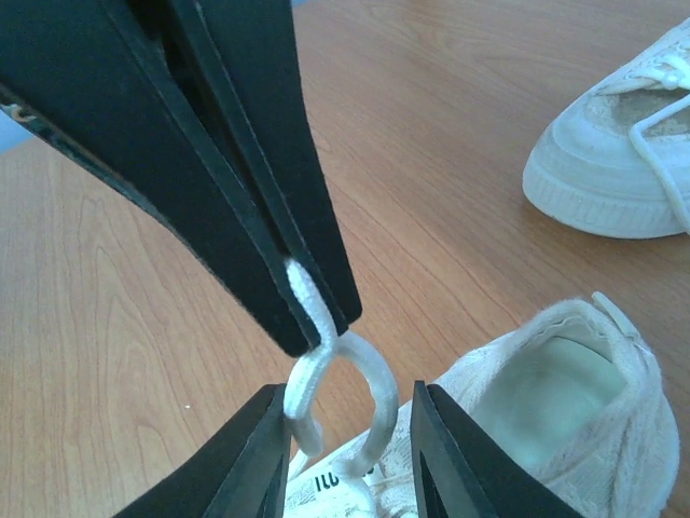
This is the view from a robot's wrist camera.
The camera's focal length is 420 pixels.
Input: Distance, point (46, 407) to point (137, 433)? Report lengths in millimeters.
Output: Around 75 millimeters
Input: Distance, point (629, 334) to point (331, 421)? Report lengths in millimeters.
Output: Around 141 millimeters
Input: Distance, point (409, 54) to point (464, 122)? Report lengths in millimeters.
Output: Around 133 millimeters
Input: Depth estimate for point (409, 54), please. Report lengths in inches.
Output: Around 16.5 inches
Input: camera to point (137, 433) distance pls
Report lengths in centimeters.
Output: Around 23.4 centimeters
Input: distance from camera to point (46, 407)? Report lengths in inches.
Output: Around 10.3 inches
